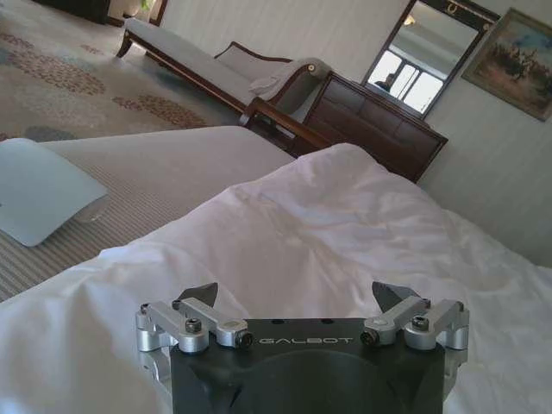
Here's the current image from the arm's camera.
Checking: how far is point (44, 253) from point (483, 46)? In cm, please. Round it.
345 cm.

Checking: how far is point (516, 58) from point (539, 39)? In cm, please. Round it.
19 cm.

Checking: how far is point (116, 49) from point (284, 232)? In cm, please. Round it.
356 cm.

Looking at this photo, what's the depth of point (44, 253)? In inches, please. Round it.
19 in.

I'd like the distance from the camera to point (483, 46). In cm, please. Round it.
284 cm.

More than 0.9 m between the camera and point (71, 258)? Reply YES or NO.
NO.

